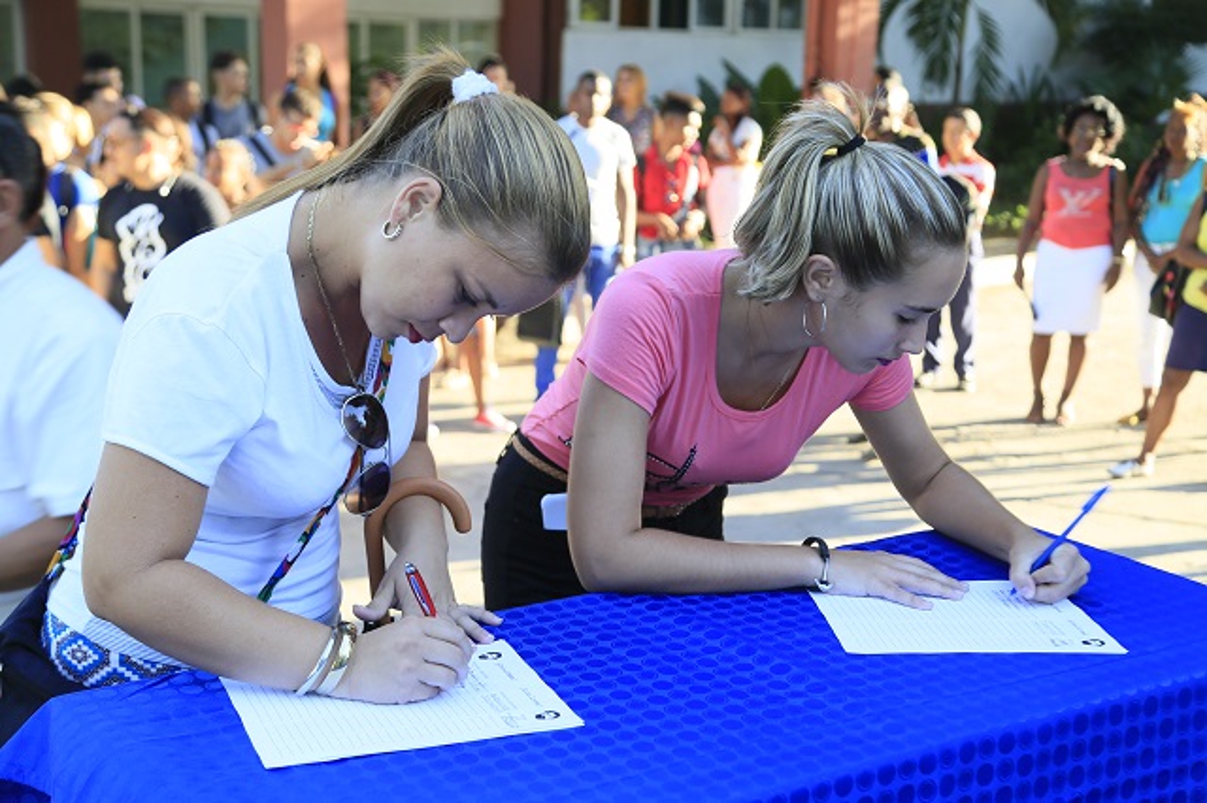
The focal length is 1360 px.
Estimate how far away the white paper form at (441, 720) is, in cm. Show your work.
Edge pixels: (242, 727), (548, 686)
Physical size ~ 34.3 cm
Apparent size = sqrt((548 - 242)**2 + (727 - 686)**2) = 309 px
Distance from the camera = focal length * physical size / apparent size = 1360 * 34.3 / 309 = 151.0 cm
